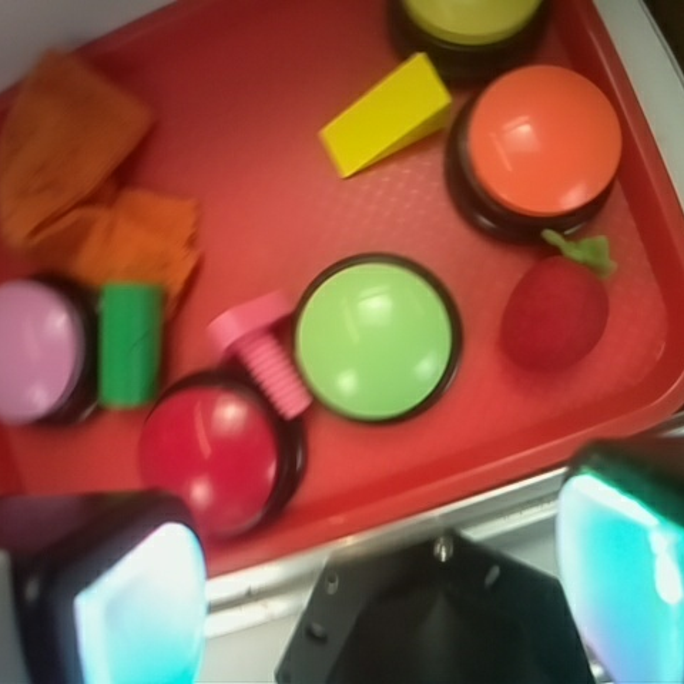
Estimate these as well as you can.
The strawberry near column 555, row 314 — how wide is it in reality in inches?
1.7 in
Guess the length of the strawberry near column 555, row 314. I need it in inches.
2.5 in
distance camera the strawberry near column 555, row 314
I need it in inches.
8.0 in
